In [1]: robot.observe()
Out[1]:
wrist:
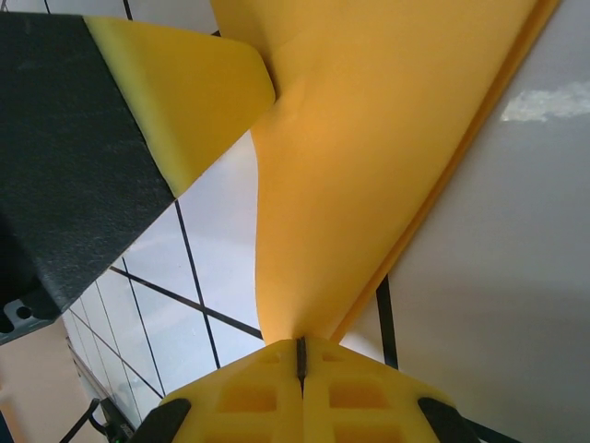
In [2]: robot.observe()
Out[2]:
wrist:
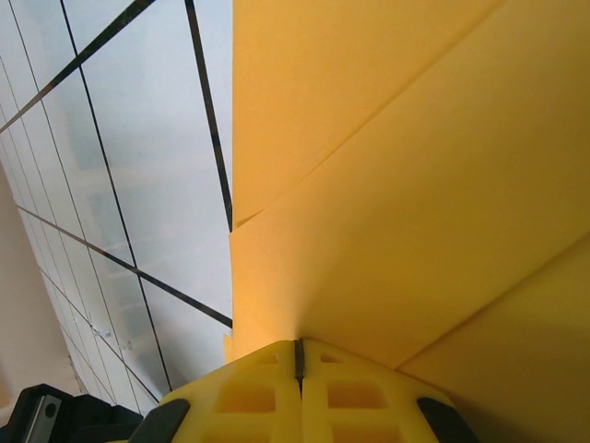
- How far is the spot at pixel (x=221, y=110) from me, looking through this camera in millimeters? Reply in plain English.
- The spot at pixel (x=221, y=110) sits about 90mm away.
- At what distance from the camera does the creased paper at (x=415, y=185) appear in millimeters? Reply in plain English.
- Depth: 58mm.
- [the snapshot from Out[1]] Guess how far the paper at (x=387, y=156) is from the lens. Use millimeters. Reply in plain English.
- It's 75mm away.
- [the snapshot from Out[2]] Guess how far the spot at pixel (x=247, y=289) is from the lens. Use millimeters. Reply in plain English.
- About 107mm.
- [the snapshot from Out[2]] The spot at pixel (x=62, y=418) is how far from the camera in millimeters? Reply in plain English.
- 178mm or so.
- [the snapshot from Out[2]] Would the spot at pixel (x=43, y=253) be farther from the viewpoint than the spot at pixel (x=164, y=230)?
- Yep.
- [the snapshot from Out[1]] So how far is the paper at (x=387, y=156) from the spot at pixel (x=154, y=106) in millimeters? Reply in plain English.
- That's roughly 47mm.
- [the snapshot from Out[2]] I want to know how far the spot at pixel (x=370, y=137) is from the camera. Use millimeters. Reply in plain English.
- I'd estimate 62mm.
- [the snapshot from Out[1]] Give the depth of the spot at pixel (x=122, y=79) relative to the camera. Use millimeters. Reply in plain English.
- Looks like 66mm.
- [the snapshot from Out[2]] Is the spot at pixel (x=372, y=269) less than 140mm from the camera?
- Yep.
